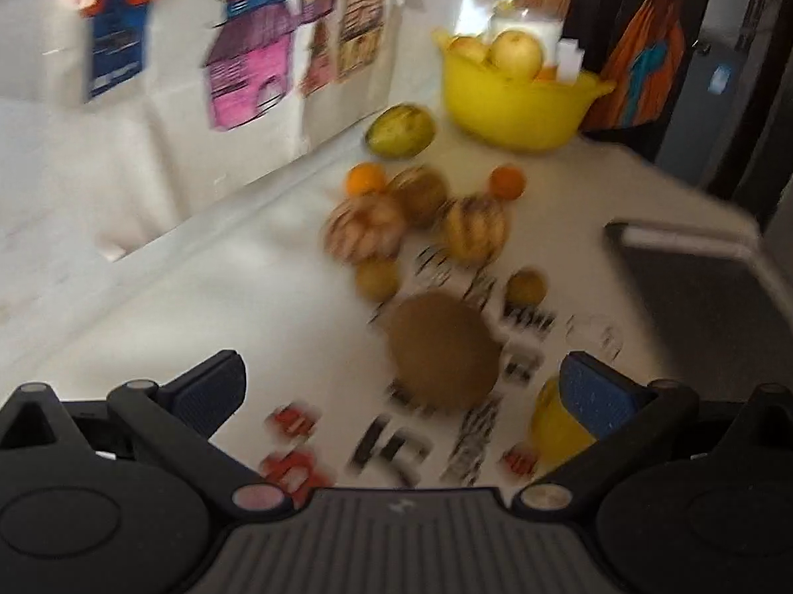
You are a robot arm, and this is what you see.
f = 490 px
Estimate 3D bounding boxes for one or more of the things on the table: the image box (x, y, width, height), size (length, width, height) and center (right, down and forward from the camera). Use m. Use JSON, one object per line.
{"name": "brown round fruit", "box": [387, 291, 114, 120], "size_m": [0.056, 0.036, 0.045], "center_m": [0.020, 0.032, 0.236]}

